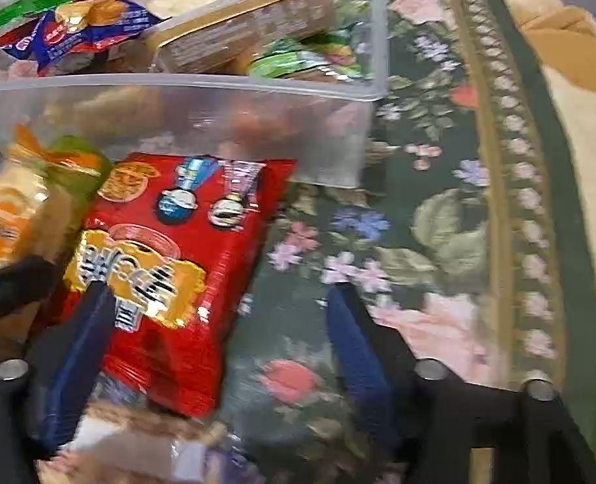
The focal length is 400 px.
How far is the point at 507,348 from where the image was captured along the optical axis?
0.150 meters

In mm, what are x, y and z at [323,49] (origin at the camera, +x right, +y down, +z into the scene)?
(19, -113, 221)

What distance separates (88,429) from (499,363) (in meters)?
0.159

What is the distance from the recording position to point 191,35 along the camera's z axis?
0.179 m

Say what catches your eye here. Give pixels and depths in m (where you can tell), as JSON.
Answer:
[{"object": "red bag", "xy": [159, 275], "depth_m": 0.152}, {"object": "clear-wrapped pack", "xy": [139, 464]}]

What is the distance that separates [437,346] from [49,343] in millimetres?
138

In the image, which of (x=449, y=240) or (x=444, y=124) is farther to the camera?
(x=444, y=124)

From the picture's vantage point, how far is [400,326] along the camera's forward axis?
0.526 feet

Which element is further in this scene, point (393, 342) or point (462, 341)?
point (462, 341)

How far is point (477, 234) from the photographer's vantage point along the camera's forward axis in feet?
0.586

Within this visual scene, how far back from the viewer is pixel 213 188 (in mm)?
171

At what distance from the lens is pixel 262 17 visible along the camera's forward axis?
0.187 meters

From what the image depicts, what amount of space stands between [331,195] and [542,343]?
0.409ft

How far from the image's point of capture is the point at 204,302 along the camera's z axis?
14.8cm

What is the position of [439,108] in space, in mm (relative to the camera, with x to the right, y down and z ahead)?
(88, -76, 223)

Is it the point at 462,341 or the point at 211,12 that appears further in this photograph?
the point at 211,12

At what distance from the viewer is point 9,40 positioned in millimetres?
185

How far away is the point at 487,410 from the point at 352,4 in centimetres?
25.9
